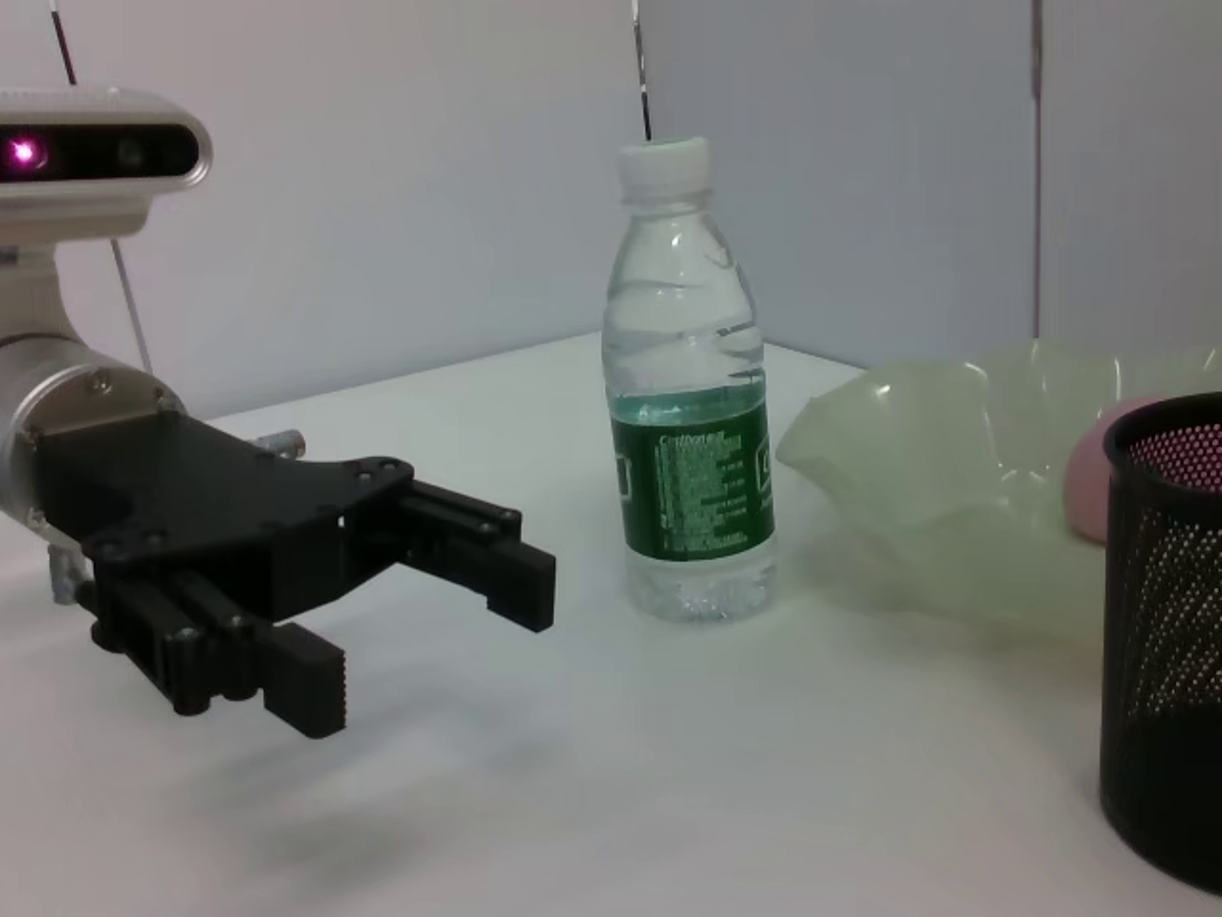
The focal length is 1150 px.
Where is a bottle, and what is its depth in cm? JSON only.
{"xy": [680, 335], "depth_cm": 40.6}
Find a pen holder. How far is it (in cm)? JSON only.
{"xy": [1159, 768], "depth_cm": 28.4}
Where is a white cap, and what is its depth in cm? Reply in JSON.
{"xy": [669, 170], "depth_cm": 39.5}
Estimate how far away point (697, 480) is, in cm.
41.8
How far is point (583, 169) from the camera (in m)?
0.896
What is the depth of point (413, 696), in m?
0.417
